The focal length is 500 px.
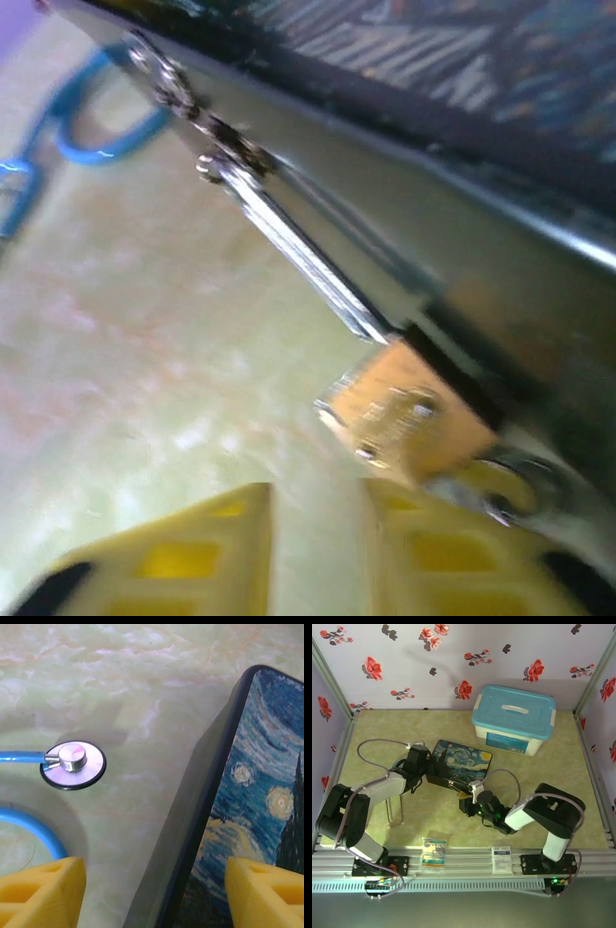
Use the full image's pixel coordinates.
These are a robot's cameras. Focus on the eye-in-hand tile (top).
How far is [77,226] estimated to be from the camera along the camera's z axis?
9.46 inches

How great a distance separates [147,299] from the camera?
0.186 m

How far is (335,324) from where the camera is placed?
0.139 meters

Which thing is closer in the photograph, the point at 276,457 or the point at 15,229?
the point at 276,457

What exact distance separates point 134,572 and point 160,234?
15.8 centimetres

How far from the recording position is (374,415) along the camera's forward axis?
9.4 centimetres

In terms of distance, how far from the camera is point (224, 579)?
0.197 feet

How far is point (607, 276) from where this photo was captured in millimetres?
36

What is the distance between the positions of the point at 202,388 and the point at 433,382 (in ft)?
0.277

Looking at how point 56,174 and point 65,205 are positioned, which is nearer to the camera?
point 65,205

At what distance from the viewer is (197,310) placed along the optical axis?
0.557 ft

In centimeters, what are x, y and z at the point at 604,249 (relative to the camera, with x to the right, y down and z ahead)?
(2.1, -0.4, 3.5)

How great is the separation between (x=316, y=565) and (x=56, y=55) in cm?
44.9

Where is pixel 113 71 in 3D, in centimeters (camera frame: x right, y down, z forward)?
(-12.5, -15.2, 31.9)

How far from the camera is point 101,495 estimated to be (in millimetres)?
149

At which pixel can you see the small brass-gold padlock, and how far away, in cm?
(412, 418), 9.1 cm

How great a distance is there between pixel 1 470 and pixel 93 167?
0.159 meters
